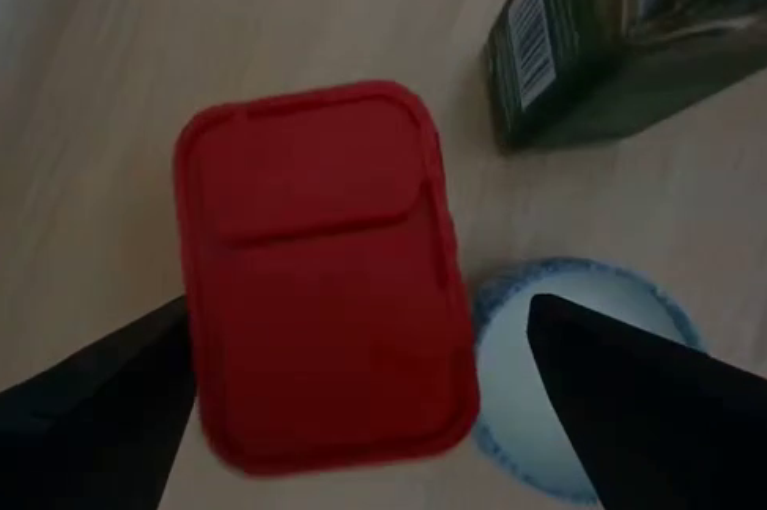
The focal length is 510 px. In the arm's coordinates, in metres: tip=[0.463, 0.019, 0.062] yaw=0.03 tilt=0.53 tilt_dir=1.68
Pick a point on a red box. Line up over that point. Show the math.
Red box: pixel (320, 266)
Going straight down, the gripper lands at: (370, 320)
Gap right in the image ≈ -0.009 m
Gap up in the image ≈ 0.008 m
Image right, in the arm's axes = (cos(yaw), sin(yaw)) = (cos(0.03), sin(0.03)) = (1.000, 0.030)
Image up, in the arm's axes = (-sin(yaw), cos(yaw)) = (-0.030, 1.000)
Move = gap right × image right + gap up × image up = -0.009 × (1.000, 0.030) + 0.008 × (-0.030, 1.000) = (-0.009, 0.008) m
Target = tip + move = (0.463, 0.019) + (-0.009, 0.008) = (0.454, 0.027) m
Length of the move = √((-0.009)² + 0.008²) = 0.012 m
Lined up before moving (within 0.02 m)? 0.012 < 0.02, so yes
